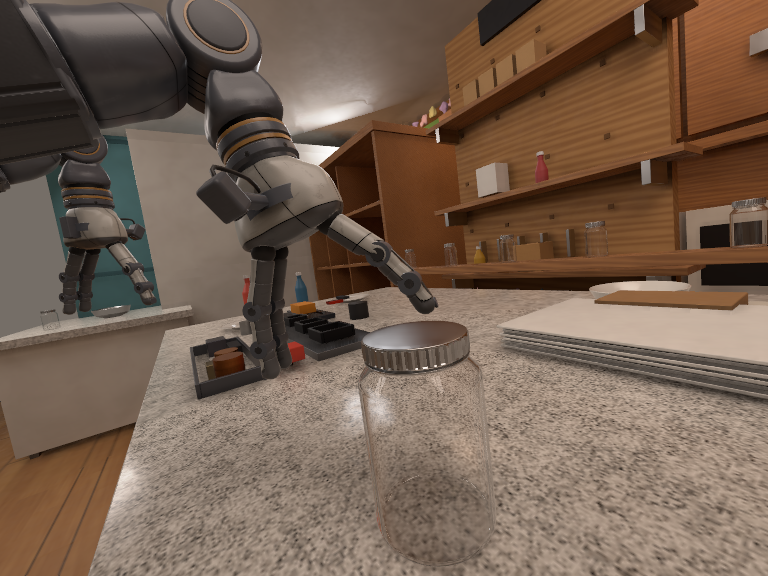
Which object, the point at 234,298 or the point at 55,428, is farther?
the point at 234,298

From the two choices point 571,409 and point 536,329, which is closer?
point 571,409

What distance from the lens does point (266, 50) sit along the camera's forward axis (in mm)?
2541

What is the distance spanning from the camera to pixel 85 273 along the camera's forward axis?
0.525 m

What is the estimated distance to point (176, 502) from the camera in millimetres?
324

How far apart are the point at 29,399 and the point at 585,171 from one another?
386.2 cm

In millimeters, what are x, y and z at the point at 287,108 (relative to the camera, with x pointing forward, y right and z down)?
(3502, -1081, -2011)

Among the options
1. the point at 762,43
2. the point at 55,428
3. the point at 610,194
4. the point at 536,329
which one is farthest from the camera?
the point at 55,428

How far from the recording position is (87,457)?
2270 millimetres

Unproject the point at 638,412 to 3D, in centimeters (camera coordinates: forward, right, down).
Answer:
(37.5, 30.6, 15.0)

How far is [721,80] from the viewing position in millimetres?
1780

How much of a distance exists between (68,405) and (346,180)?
2.980m

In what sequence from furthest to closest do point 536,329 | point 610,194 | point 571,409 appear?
point 610,194, point 536,329, point 571,409

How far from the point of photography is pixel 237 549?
25.9 centimetres

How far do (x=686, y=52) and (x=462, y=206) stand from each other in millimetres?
1598

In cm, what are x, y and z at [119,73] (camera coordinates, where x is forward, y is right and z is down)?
(19.7, -16.7, -13.5)

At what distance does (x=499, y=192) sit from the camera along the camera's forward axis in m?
1.846

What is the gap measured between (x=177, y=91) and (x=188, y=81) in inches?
0.60

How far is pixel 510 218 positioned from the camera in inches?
75.64

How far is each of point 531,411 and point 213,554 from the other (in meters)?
0.370

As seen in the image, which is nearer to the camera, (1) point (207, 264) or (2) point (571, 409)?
(2) point (571, 409)

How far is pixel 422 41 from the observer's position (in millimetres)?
2678

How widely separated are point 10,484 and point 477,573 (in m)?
3.307
